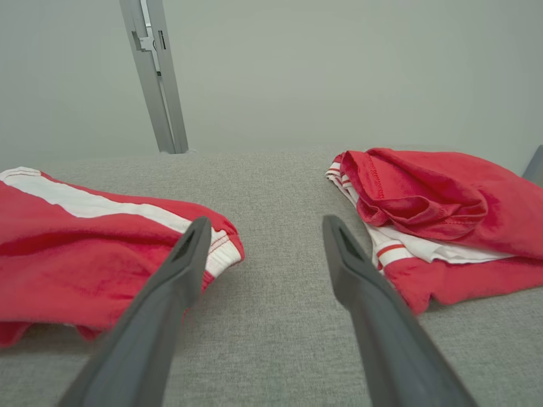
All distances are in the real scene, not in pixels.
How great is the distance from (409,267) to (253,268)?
0.108 m

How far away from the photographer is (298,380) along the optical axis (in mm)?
154

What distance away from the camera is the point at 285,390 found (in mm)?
149

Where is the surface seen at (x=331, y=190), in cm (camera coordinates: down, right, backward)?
(-1.4, 6.4, -30.2)

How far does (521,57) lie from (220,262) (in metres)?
0.831

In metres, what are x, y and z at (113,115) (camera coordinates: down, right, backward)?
(-0.207, -0.367, -0.625)

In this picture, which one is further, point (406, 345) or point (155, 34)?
point (155, 34)

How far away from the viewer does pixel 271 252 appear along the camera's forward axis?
22.5 cm

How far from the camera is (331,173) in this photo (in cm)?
31.8

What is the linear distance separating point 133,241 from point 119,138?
1.986ft

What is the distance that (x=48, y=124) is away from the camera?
24.35 inches

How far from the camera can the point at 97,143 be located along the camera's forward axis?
658mm

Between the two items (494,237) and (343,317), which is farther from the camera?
(494,237)

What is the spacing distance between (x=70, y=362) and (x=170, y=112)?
0.585 m

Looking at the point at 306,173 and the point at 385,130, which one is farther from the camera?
the point at 385,130

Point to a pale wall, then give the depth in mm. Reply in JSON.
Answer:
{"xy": [319, 73], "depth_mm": 612}

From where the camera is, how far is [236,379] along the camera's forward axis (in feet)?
0.499

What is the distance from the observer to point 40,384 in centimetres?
14.3
